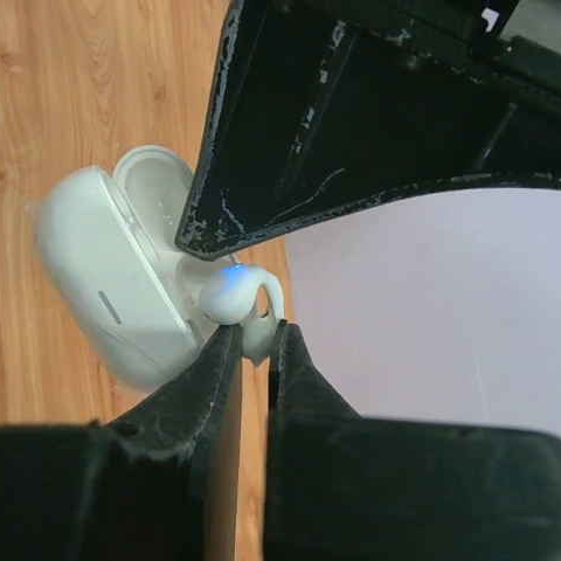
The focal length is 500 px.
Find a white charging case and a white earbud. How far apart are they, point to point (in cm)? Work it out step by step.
White charging case: at (125, 279), depth ≈ 12.8 cm
White earbud: at (233, 285), depth ≈ 13.4 cm
Gap across the image ≈ 2.7 cm
Depth gap = 13.4 − 12.8 = 0.6 cm
Total distance = √(gap across the image² + depth gap²) = √(2.7² + 0.6²) = 2.8 cm
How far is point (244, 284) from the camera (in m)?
0.135
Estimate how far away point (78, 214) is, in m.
0.123
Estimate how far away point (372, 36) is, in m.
0.105
